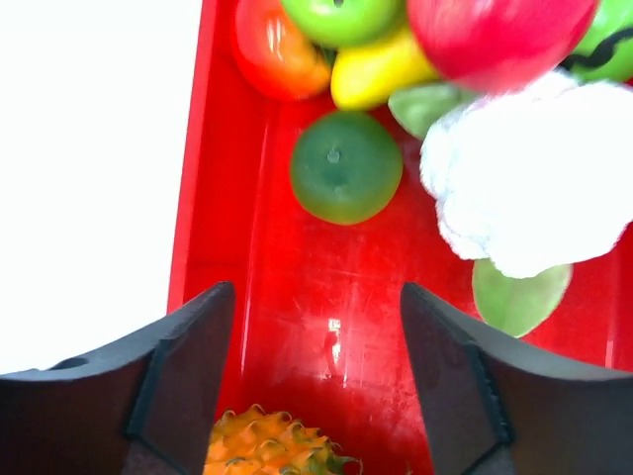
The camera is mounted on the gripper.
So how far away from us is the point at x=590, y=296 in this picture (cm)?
approximately 23.6 centimeters
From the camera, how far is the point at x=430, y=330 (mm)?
approximately 113 millimeters
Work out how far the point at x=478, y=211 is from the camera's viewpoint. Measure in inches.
approximately 7.9 inches
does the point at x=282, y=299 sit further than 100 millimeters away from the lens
yes
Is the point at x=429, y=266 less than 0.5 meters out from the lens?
yes
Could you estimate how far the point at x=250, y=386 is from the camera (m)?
approximately 0.306 meters
